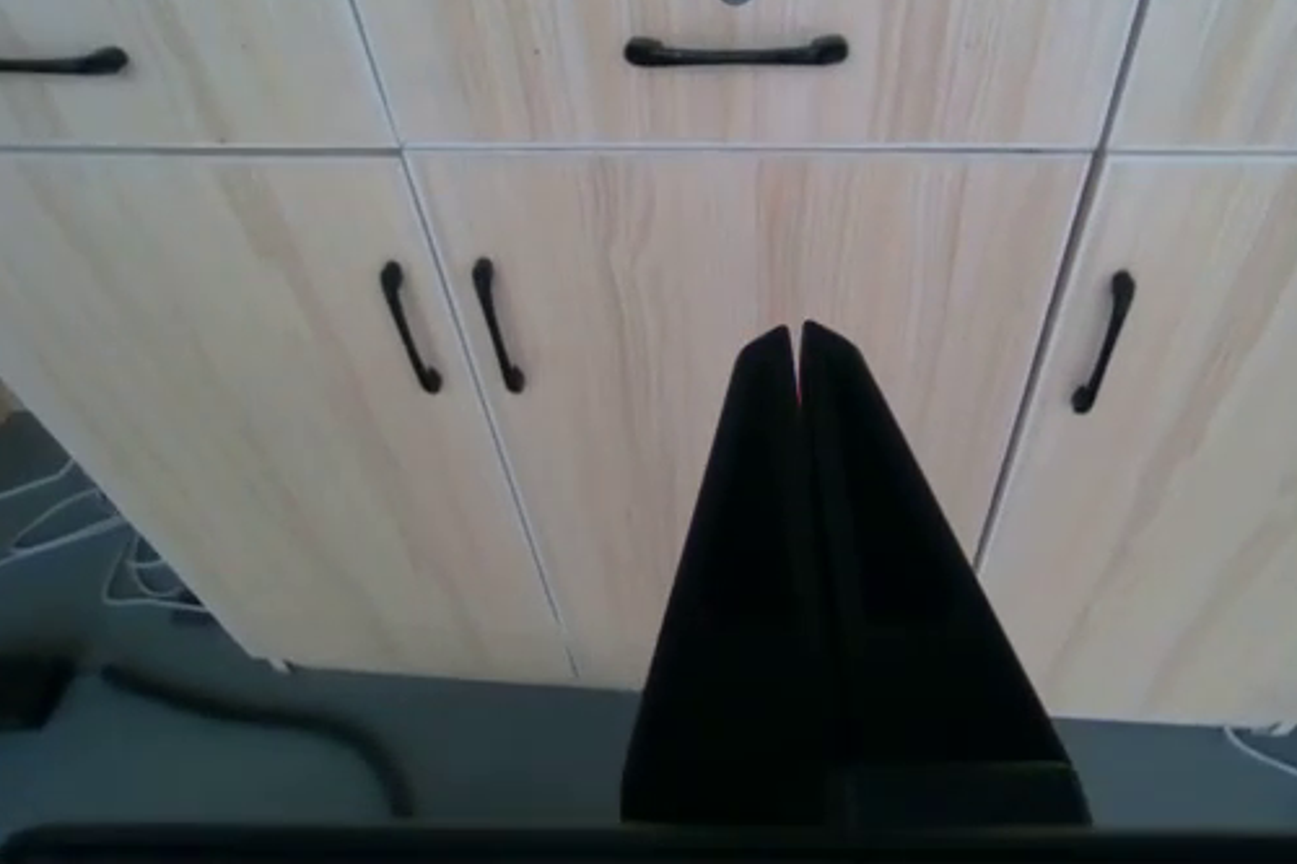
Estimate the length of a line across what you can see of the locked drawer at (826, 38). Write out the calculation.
Real size ≈ 36.2 cm
Endpoints: (369, 38), (1124, 38)
Apparent size = 1124 - 369 = 755 px
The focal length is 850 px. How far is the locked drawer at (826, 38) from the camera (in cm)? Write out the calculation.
Depth = focal length × real size / apparent size = 850 × 36.2 / 755 = 40.8 cm
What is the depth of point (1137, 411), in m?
0.603
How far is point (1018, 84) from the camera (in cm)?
41.9
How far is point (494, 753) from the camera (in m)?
1.041
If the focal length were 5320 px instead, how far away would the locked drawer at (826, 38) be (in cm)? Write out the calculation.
Depth = focal length × real size / apparent size = 5320 × 36.2 / 755 = 255.1 cm
